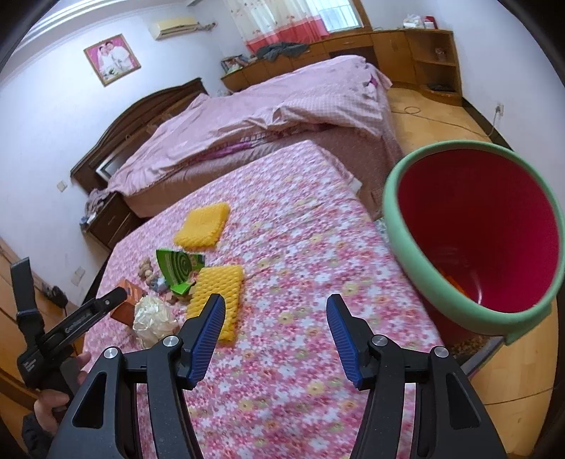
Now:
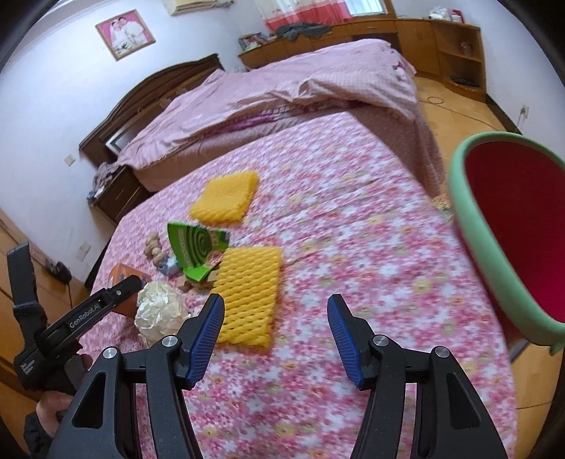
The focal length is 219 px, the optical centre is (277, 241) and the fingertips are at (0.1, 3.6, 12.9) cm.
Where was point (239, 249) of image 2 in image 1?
[210, 268]
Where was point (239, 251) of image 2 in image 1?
[211, 269]
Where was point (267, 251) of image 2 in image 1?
[230, 268]
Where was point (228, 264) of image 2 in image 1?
[202, 280]
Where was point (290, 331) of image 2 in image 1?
[248, 328]
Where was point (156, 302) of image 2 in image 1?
[149, 310]
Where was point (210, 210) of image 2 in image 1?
[191, 237]
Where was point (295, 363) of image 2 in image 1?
[251, 352]
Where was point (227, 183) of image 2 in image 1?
[204, 214]
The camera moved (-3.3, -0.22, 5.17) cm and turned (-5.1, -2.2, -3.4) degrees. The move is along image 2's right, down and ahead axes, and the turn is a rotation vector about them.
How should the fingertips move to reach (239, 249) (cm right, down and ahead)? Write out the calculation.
Same point in image 1: (210, 268)
Lens distortion: too large to triangulate
Estimated depth ≈ 18.6 cm
Right of the camera = (x - centre x) * depth / focal length = (239 - 277) * 18.6 / 219 = -3.2 cm
Down from the camera = (y - centre y) * depth / focal length = (249 - 241) * 18.6 / 219 = 0.7 cm
From the fingertips = (right, down, depth) - fingertips = (-3.2, 0.7, 18.6) - (0.1, 3.6, 12.9) = (-3.3, -2.9, 5.7) cm
Between the fingers? no
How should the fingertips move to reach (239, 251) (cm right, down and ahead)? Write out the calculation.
Same point in image 1: (211, 269)
Lens distortion: too large to triangulate
Estimated depth ≈ 18.4 cm
Right of the camera = (x - centre x) * depth / focal length = (239 - 277) * 18.4 / 219 = -3.2 cm
Down from the camera = (y - centre y) * depth / focal length = (251 - 241) * 18.4 / 219 = 0.8 cm
From the fingertips = (right, down, depth) - fingertips = (-3.2, 0.8, 18.4) - (0.1, 3.6, 12.9) = (-3.3, -2.8, 5.5) cm
Between the fingers? no
